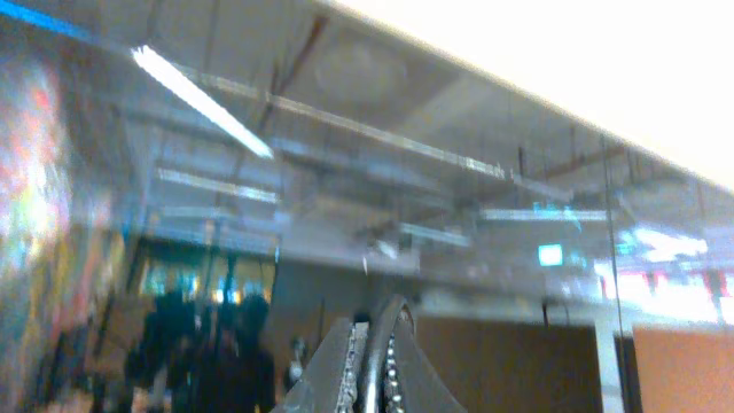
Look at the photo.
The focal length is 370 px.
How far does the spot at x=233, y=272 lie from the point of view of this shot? Close to 48.8 inches.
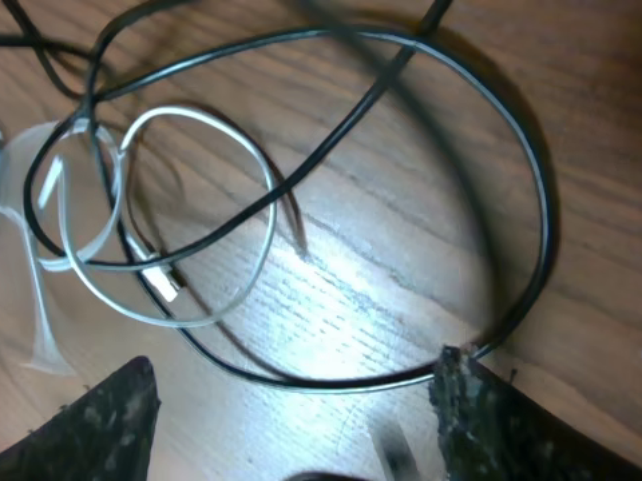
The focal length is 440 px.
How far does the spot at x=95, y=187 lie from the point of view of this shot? Close to 9.6 inches.
